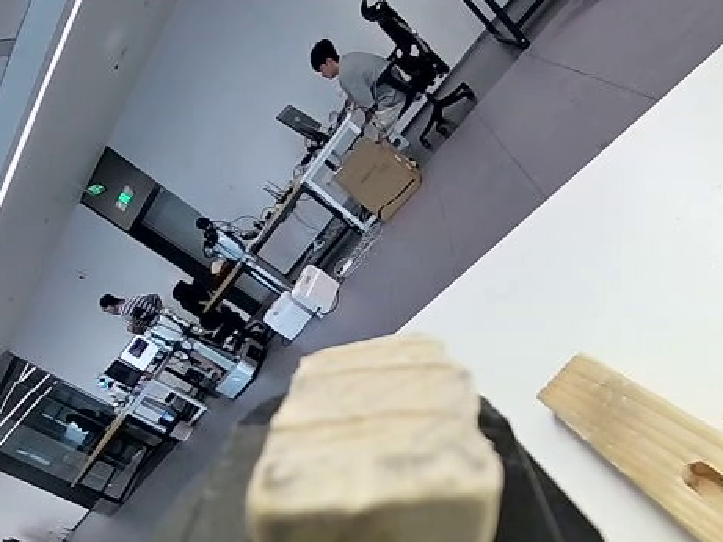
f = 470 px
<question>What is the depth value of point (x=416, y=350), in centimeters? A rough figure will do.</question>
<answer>9</answer>
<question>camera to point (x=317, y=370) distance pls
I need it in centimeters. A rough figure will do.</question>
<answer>8</answer>
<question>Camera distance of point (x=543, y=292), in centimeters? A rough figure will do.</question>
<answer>36</answer>
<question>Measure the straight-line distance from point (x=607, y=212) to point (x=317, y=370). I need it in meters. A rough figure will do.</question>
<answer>0.34</answer>
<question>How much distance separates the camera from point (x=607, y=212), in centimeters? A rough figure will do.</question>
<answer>36</answer>
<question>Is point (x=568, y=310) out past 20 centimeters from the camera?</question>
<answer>Yes.</answer>
